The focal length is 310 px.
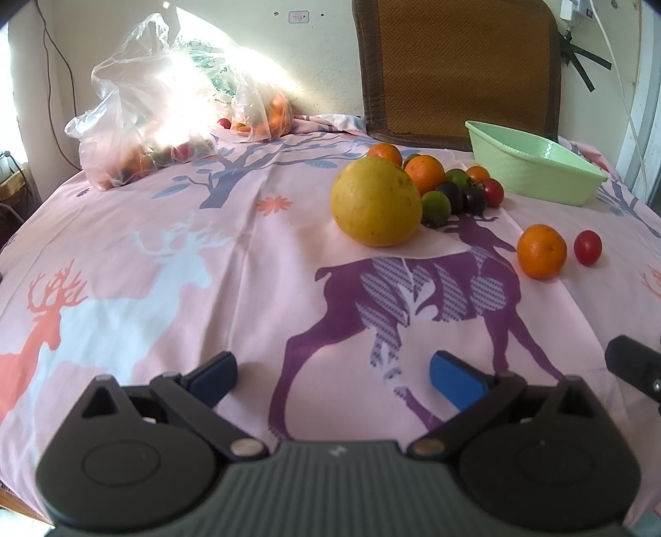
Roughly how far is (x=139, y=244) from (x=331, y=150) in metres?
0.274

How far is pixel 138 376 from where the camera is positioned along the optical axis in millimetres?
137

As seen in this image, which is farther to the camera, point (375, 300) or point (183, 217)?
point (183, 217)

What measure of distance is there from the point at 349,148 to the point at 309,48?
0.746ft

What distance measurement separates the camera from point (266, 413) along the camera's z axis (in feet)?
0.431

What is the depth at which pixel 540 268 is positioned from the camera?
0.182 m

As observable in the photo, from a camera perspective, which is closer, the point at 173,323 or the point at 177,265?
the point at 173,323

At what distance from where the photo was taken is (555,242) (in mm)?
175

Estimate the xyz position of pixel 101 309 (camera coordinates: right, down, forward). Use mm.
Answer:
(-167, 18, 171)

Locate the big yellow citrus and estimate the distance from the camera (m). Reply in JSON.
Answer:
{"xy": [376, 203], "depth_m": 0.184}

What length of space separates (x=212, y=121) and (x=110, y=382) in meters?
0.520

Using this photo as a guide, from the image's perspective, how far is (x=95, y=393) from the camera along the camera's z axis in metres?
0.069

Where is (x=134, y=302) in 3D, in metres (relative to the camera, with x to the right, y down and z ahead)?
(-0.137, 0.012, 0.176)

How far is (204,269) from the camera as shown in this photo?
0.198 metres

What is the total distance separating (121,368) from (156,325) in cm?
3.6

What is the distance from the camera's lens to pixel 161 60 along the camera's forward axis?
0.276m

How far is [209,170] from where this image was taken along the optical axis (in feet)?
1.104

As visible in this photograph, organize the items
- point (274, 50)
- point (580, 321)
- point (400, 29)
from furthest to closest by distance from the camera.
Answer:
point (274, 50)
point (400, 29)
point (580, 321)
